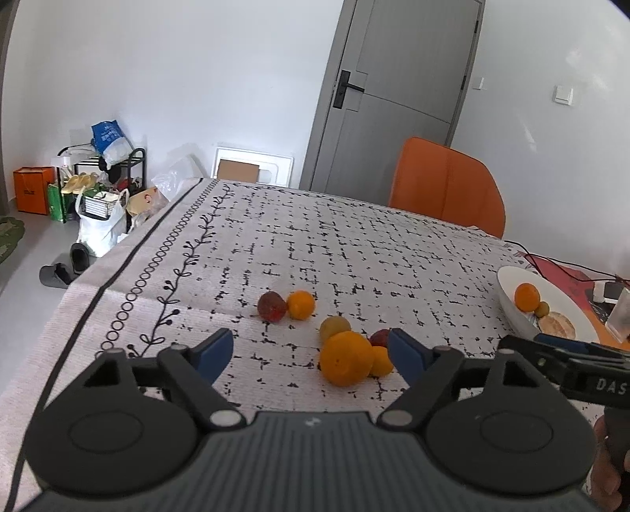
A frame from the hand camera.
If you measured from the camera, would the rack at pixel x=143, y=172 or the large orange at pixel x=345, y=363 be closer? That would be the large orange.
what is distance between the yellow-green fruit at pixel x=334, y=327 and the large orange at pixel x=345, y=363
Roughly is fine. About 39mm, straight-line.
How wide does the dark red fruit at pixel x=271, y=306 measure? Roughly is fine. Roughly 24mm.
